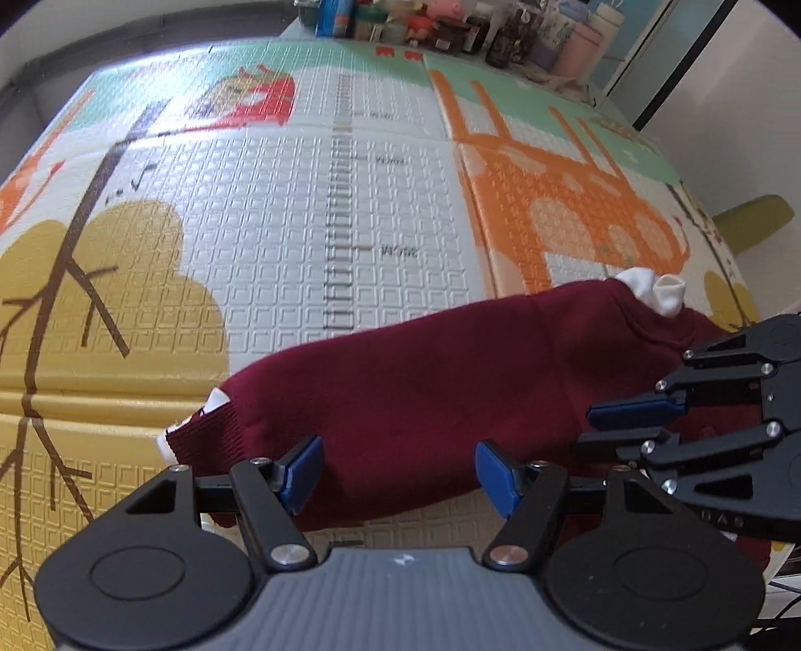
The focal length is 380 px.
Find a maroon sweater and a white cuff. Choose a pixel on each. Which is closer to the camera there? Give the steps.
Maroon sweater: at (440, 395), depth: about 21.7 cm
White cuff: at (655, 290), depth: about 29.0 cm
Comparison: 21.7 < 29.0
Closer: maroon sweater
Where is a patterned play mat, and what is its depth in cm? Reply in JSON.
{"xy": [280, 211], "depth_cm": 27.5}
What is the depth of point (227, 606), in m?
0.044
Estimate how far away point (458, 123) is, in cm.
39.9
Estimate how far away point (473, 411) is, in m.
0.218
